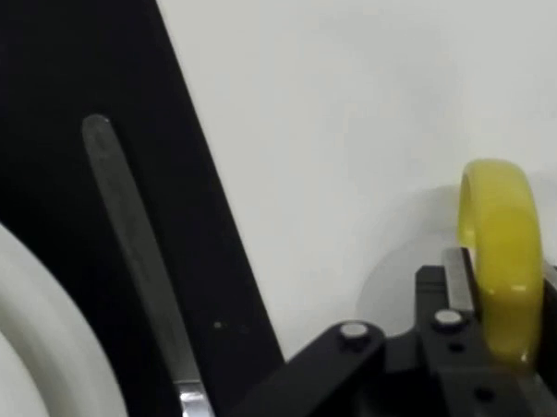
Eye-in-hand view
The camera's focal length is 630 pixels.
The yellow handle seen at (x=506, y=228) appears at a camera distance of 14.9 centimeters.
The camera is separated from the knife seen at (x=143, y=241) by 25.0 centimeters.
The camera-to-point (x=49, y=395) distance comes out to 25.9 centimeters.
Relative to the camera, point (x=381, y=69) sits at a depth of 20.8 centimeters.
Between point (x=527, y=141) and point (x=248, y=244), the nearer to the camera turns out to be point (x=527, y=141).
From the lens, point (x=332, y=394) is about 10.4 centimeters away.
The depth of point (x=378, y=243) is 23.2 centimeters.
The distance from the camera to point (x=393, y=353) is 12.2 centimeters.
